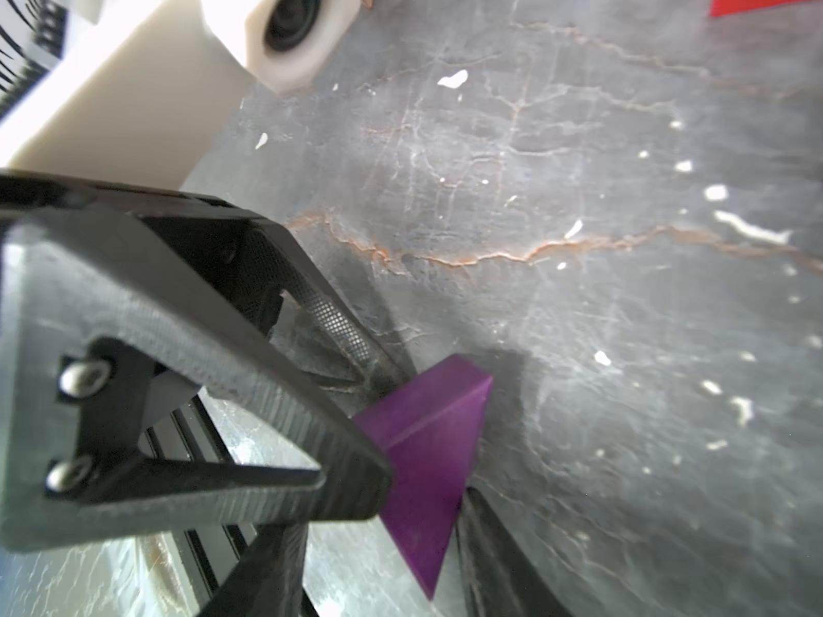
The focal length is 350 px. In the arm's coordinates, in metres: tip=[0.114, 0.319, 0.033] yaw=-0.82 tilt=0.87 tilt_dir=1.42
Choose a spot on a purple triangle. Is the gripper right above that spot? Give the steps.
Purple triangle: pixel (429, 470)
Spot straight below the gripper: (384, 504)
Offset right in the picture ≈ 0.015 m
Offset up in the picture ≈ 0.010 m
Picture right, in the arm's axes = (cos(yaw), sin(yaw)) = (cos(-0.82), sin(-0.82)) = (0.682, -0.731)
Picture up, in the arm's axes = (-sin(yaw), cos(yaw)) = (0.731, 0.682)
Move = offset right × picture right + offset up × picture up = 0.015 × (0.682, -0.731) + 0.010 × (0.731, 0.682) = (0.018, -0.004) m
Target = tip + move = (0.114, 0.319) + (0.018, -0.004) = (0.132, 0.315) m
Distance to move = √(0.018² + (-0.004)²) = 0.018 m
Lined up (within 0.02 m)? 0.018 < 0.02, so yes
